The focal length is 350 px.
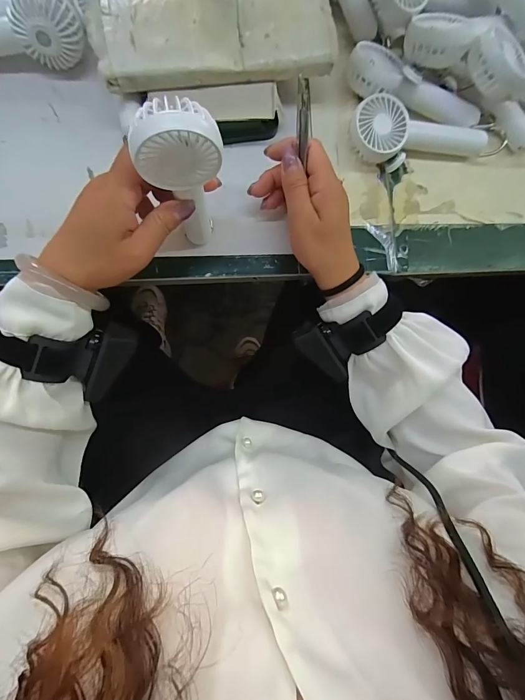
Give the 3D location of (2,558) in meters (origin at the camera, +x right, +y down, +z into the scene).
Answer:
(-0.173, 0.138, 0.230)

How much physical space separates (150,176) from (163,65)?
151 mm

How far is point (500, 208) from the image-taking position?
0.387 metres

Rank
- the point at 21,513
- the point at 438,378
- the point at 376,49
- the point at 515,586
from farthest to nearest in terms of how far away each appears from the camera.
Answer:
the point at 376,49, the point at 438,378, the point at 21,513, the point at 515,586

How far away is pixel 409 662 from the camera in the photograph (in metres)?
0.159

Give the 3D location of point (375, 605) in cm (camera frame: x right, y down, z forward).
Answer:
(5.9, 13.5, 18.3)

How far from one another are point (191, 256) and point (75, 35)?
0.221m

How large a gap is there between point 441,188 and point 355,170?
0.317 feet

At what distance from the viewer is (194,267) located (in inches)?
13.99

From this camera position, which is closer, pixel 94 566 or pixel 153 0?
pixel 94 566

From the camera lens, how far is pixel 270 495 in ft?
0.832

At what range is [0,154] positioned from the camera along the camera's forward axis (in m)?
0.332

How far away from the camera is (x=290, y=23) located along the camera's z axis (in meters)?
0.315

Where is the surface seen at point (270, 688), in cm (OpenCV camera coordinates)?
(0.3, 14.4, 14.8)

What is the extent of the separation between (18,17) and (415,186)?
399mm

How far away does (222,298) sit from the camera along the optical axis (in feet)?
3.410

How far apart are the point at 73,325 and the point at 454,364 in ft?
1.045

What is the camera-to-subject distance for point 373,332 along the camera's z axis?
12.47 inches

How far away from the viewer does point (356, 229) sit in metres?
0.370

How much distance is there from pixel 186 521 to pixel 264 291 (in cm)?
92.3

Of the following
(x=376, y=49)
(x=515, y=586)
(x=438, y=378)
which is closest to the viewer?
(x=515, y=586)

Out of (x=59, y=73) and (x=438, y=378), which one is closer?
(x=438, y=378)

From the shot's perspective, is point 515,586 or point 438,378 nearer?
point 515,586
